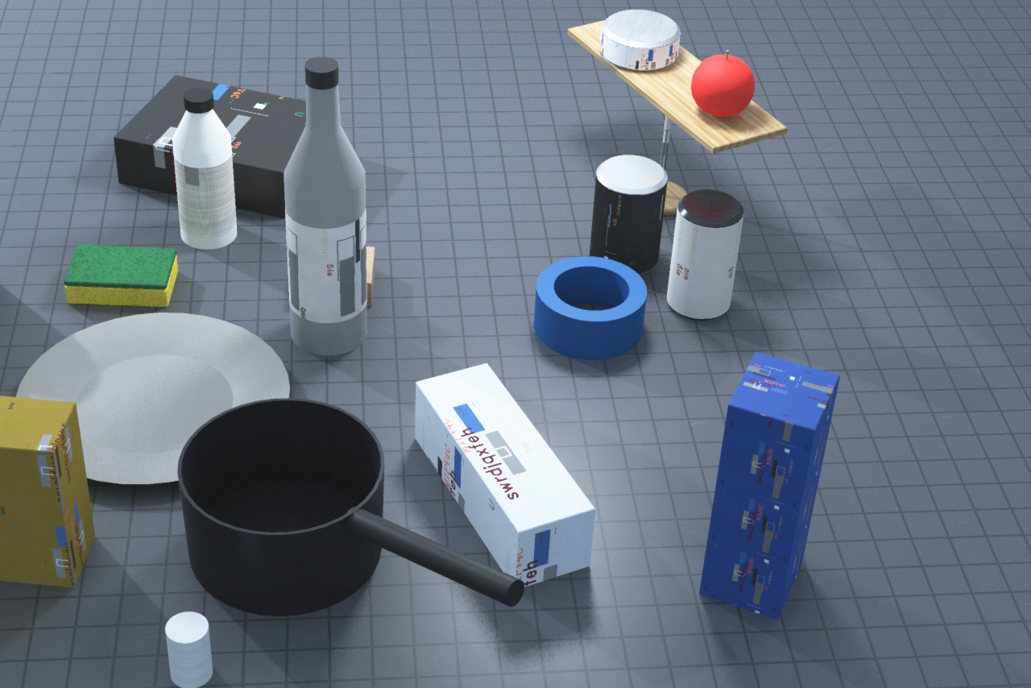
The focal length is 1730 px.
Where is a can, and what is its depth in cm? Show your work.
Pixel: (639, 40)
Edges: (601, 36), (678, 44)
Apparent size = √((678 − 601)² + (44 − 36)²) = 77 px
True size ≈ 8.4 cm
Distance from the camera = focal length × true size ÷ apparent size = 1730 × 8.4 ÷ 77 = 188.7 cm
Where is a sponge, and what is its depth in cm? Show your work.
Pixel: (121, 275)
Edges: (67, 273), (175, 278)
Apparent size = √((175 − 67)² + (278 − 273)²) = 108 px
True size ≈ 10.8 cm
Distance from the camera = focal length × true size ÷ apparent size = 1730 × 10.8 ÷ 108 = 173.0 cm
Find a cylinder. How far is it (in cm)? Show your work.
Pixel: (188, 649)
Edges: (167, 652), (209, 647)
Apparent size = √((209 − 167)² + (652 − 647)²) = 42 px
True size ≈ 3.2 cm
Distance from the camera = focal length × true size ÷ apparent size = 1730 × 3.2 ÷ 42 = 131.8 cm
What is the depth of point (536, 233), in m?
1.886
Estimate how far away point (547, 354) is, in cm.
171.6
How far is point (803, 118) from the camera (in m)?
2.109
